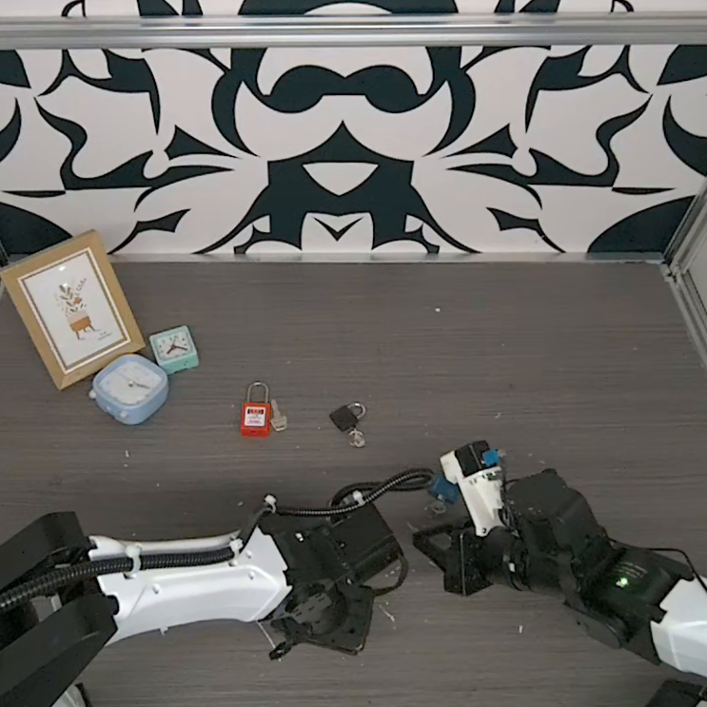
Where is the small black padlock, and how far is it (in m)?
(345, 417), 1.034 m
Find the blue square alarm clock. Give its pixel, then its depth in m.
(131, 389), 1.025 m
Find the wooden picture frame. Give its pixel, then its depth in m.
(77, 313), 1.050 m
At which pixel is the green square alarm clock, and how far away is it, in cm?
(175, 349), 109.1 cm
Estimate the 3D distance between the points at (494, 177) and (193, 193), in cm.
49.3
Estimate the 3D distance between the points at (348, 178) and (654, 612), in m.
0.79
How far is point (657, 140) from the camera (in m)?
1.12
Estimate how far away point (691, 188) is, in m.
1.18
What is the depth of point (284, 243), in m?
1.26
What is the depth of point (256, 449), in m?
1.01
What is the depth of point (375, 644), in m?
0.83
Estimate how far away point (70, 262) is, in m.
1.03
